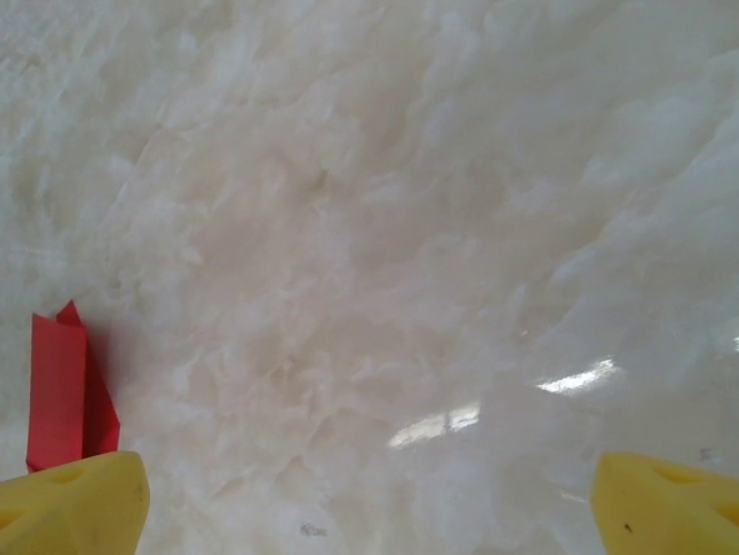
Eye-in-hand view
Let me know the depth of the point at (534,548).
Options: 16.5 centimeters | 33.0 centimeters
16.5 centimeters
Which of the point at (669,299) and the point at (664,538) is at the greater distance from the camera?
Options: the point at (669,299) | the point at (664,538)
the point at (669,299)
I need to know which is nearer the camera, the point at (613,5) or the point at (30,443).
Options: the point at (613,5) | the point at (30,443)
the point at (613,5)
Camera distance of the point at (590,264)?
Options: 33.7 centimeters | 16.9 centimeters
16.9 centimeters
